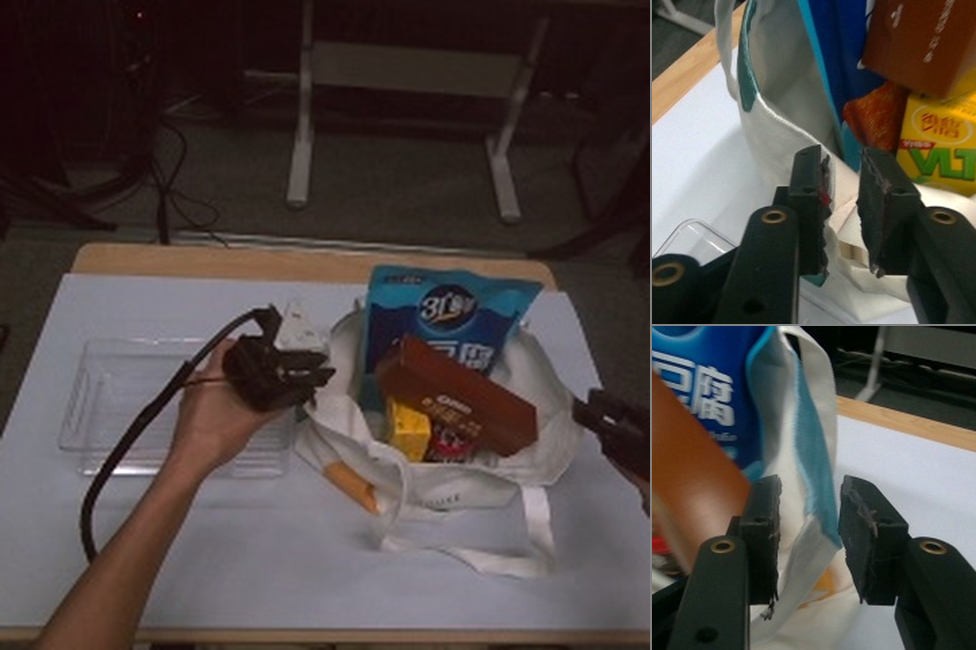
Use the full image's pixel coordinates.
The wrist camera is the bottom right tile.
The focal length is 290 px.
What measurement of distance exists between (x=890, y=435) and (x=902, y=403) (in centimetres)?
141.7

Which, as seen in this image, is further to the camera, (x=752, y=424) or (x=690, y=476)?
(x=752, y=424)

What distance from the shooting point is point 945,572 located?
64 mm

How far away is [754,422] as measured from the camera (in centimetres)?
19.6

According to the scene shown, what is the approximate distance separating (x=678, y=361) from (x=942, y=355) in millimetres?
1699

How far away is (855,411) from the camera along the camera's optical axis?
48.9 centimetres

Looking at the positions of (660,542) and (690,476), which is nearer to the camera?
(690,476)

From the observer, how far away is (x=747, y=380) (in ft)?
0.563

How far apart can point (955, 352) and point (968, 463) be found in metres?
1.442

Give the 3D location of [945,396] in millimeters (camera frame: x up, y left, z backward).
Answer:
(529, -755, -1790)

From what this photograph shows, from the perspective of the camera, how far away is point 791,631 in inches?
7.98

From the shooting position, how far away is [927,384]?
186.0cm

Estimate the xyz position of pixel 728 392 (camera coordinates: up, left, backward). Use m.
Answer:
(0.059, 0.053, -0.176)

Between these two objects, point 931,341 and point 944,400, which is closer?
point 931,341

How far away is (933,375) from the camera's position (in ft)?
6.376

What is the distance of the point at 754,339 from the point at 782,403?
0.041m

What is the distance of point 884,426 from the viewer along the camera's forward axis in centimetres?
46.2

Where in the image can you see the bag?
[813,493]
